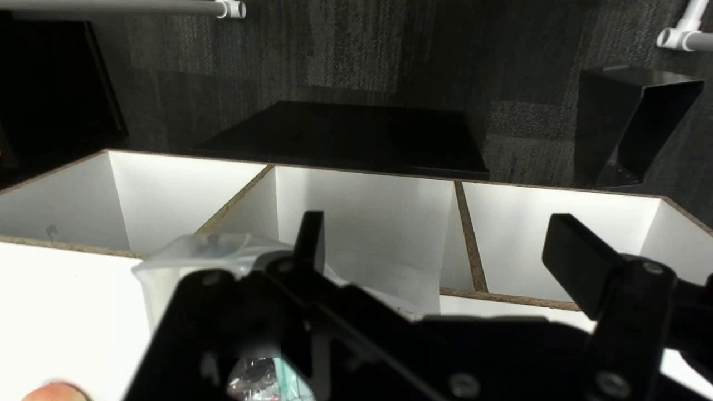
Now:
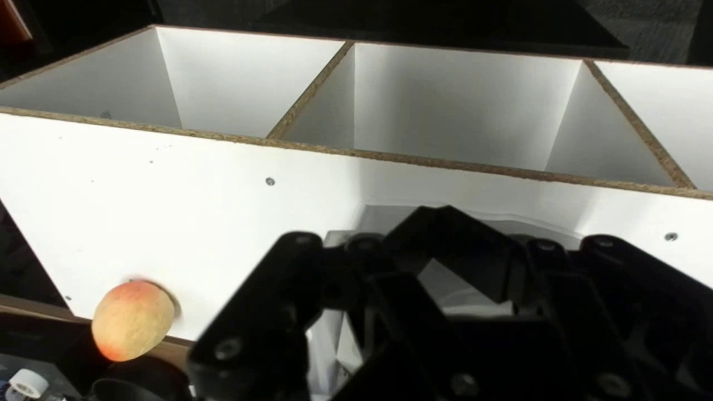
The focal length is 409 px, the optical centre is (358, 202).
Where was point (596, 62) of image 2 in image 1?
[463, 183]
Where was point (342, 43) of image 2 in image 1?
[263, 167]
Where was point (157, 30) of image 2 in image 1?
[109, 154]
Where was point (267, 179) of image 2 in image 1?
hidden
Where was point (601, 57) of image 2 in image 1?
[469, 179]
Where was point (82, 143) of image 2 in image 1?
[18, 261]
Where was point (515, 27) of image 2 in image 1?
[409, 152]
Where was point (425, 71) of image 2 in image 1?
[334, 188]
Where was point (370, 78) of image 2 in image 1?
[289, 193]
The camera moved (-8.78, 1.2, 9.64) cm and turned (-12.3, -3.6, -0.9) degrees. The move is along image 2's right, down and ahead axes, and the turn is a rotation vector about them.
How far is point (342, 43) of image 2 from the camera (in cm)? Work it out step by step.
Match in image 1: (263, 167)
Lens distortion: small
With the camera's turn undone = (263, 167) rotated by (12.3, 3.6, 0.9) degrees = (288, 75)
Shift in x = 288 − 342 = -54 px
Pixels from centre = 288 − 358 = -70 px
Depth = (focal length × move right − pixels from centre × move ahead) / shift = (409 × (-8.78) − (-70) × 9.64) / (-54) = (-3591.02 − (-674.8)) / (-54) = -2916.22 / (-54) = 54.0 cm
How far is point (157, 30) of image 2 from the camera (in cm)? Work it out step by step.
Match in image 1: (109, 154)
Lens distortion: small
With the camera's turn undone = (109, 154) rotated by (12.3, 3.6, 0.9) degrees = (133, 61)
Shift in y = 61 − 30 = 31 px
Pixels from centre = 61 − 202 = -141 px
Depth = (focal length × move down − pixels from centre × move ahead) / shift = (409 × 1.2 − (-141) × 9.64) / 31 = (490.8 − (-1359.24)) / 31 = 1850.04 / 31 = 59.7 cm
